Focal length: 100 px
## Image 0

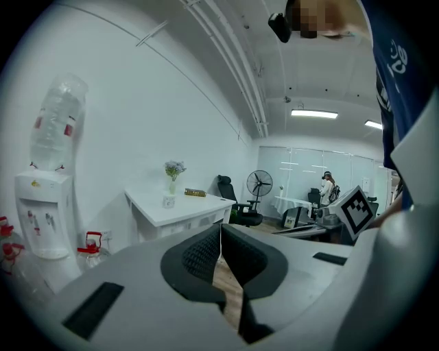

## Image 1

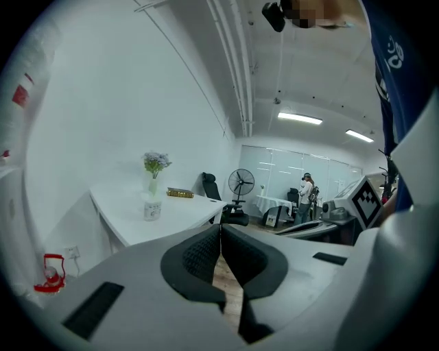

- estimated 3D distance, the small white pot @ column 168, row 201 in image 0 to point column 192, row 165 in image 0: 0.85 m
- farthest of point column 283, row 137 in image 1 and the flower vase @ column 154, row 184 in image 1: Point column 283, row 137 in image 1
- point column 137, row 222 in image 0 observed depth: 0.78 m
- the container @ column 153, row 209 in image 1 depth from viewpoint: 0.36 m
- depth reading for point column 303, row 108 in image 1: 2.42 m
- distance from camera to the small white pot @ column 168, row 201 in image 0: 0.57 m
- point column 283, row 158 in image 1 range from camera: 3.28 m
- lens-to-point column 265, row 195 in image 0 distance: 3.27 m
